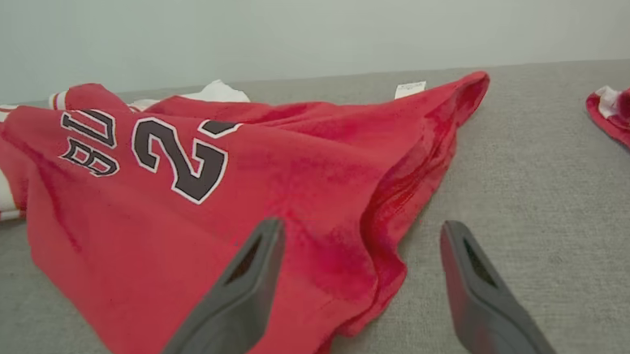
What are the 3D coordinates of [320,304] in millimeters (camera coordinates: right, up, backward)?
(3, -61, -193)

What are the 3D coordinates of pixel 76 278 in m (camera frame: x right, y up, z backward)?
(-0.136, -0.058, -0.246)

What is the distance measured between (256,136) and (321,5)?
1.355 feet

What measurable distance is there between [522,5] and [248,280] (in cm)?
61.0

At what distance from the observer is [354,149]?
0.239m

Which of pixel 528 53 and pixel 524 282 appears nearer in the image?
pixel 524 282

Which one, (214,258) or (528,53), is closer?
(214,258)

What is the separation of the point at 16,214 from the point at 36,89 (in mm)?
629

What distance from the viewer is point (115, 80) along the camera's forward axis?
0.767 meters

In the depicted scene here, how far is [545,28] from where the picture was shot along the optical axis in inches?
21.58

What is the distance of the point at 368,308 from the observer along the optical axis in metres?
0.189

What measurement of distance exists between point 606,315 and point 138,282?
0.240 meters

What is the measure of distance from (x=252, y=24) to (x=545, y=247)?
0.573 m

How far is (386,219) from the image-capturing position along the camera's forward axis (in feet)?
0.663

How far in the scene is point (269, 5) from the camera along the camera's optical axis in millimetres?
625

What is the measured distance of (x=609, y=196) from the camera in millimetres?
219

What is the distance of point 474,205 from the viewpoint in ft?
0.765

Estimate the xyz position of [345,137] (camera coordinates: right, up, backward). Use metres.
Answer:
(0.022, 0.028, -0.283)

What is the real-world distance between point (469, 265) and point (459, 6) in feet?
1.876

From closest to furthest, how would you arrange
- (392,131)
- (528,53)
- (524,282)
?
1. (524,282)
2. (392,131)
3. (528,53)

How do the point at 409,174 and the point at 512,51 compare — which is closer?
the point at 409,174

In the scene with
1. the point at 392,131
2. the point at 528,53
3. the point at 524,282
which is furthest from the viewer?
the point at 528,53

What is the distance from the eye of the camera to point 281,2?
61.7 cm
